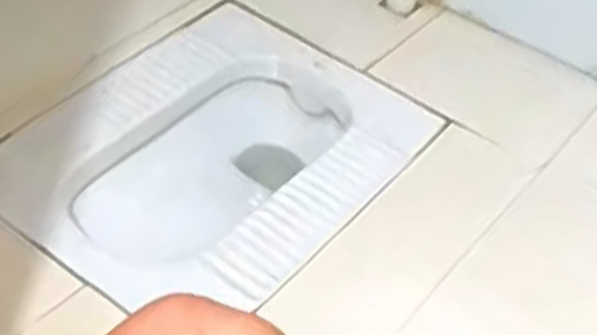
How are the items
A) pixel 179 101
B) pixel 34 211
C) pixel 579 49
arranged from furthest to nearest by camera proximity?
pixel 579 49, pixel 179 101, pixel 34 211

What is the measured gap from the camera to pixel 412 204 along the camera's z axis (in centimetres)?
122.2

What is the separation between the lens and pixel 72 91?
49.40 inches

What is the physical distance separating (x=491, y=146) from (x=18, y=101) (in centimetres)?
65.6

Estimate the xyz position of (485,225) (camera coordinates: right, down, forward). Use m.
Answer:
(0.236, 0.074, 1.202)

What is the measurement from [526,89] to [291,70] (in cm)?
35.7

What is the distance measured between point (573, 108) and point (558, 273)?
1.037ft

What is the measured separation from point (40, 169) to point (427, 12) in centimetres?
71.0

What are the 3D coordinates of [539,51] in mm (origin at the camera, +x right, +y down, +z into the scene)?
(382, -187, 1520)

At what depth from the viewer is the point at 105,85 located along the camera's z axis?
4.123ft

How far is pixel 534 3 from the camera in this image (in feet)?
4.800

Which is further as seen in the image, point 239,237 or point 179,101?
point 179,101

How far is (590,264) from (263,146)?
0.489m

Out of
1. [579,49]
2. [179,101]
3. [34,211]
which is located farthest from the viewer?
[579,49]

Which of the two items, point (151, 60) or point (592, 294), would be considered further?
point (151, 60)

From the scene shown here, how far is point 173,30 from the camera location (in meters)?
1.393

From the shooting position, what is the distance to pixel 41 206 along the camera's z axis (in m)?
1.121

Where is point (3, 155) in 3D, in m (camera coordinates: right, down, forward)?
(-0.381, -0.015, 1.153)

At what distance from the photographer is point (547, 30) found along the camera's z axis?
1.473 meters

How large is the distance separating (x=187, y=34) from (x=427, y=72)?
373 millimetres

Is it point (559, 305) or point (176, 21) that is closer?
point (559, 305)

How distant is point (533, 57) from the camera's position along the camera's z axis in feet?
4.957

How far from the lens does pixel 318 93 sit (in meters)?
1.396
